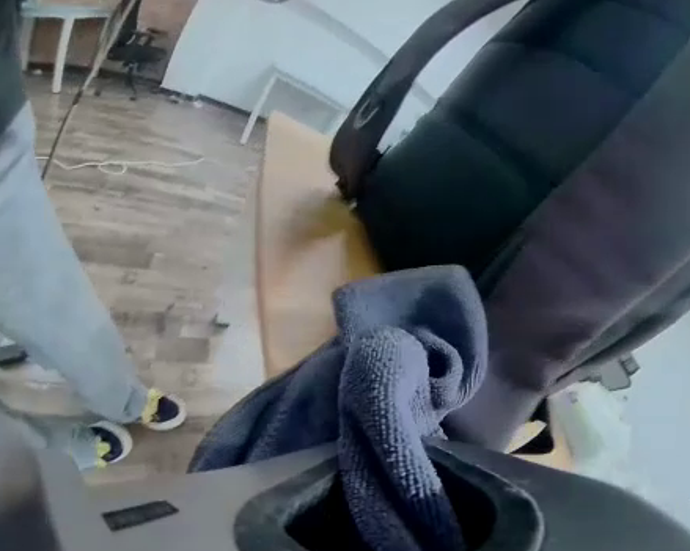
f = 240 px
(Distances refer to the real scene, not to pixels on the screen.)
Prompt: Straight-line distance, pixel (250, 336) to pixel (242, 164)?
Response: about 1.59 meters

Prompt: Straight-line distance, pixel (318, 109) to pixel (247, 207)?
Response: about 2.19 meters

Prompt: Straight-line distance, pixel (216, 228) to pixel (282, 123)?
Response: about 0.97 meters

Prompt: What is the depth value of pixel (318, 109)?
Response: about 2.89 meters

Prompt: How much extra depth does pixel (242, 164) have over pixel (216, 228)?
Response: about 0.66 meters

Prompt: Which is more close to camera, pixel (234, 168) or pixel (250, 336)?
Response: pixel (250, 336)

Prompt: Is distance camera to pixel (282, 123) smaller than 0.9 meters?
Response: yes

